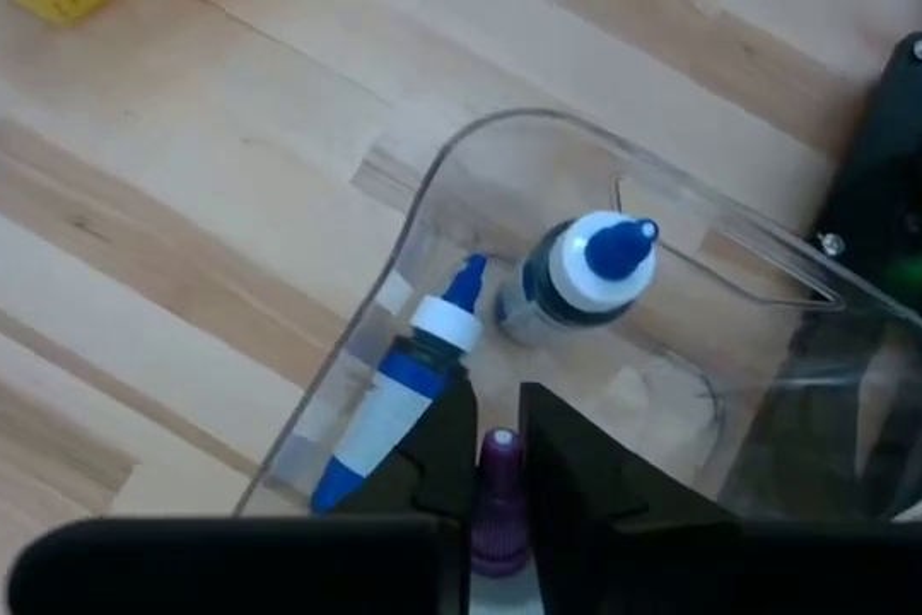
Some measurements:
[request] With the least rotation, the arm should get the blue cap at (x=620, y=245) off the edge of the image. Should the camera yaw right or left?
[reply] Left
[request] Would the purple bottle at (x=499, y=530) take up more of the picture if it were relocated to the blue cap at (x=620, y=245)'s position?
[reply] No
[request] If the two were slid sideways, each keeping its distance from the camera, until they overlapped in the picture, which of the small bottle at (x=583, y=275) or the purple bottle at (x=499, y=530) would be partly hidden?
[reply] The small bottle
